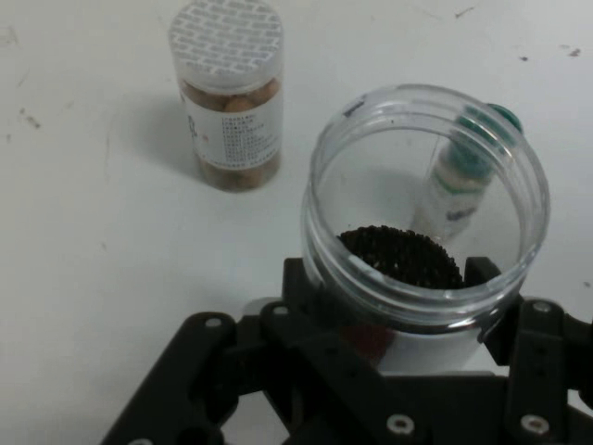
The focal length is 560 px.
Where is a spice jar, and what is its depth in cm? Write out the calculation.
Location: (225, 42)
Opposite edges: (181, 95), (282, 95)
Size in pixels = 282 - 181 = 101 px
Real size ≈ 6.0 cm
Depth = focal length · real size / size in pixels = 560 · 6.0 / 101 = 33.3 cm
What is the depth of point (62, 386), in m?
0.338
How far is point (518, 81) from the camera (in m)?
0.465
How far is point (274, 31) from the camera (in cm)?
31.6
